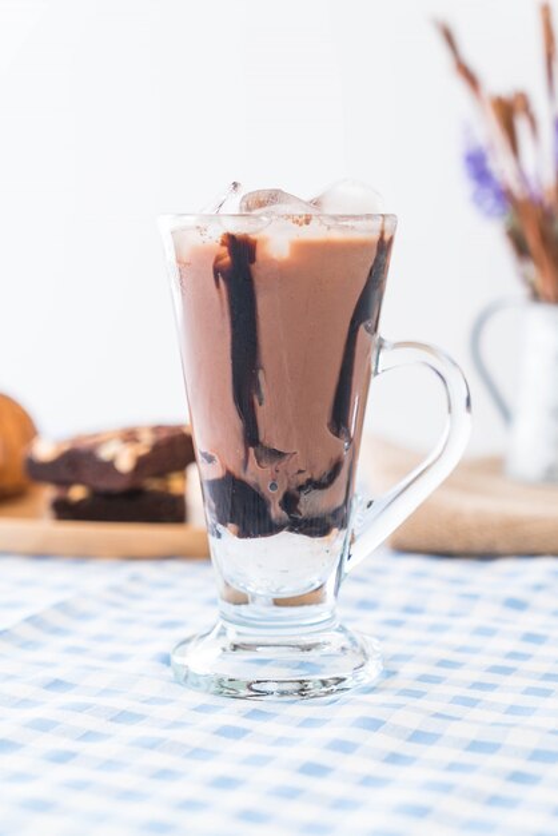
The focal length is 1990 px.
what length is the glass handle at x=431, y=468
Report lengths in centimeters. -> Approx. 7.3 cm
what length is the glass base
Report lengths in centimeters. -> Approx. 6.3 cm
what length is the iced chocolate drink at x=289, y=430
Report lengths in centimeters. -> Approx. 14.9 cm
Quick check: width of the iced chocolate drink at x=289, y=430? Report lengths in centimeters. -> Approx. 8.2 cm
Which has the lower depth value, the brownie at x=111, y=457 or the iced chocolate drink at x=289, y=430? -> The iced chocolate drink
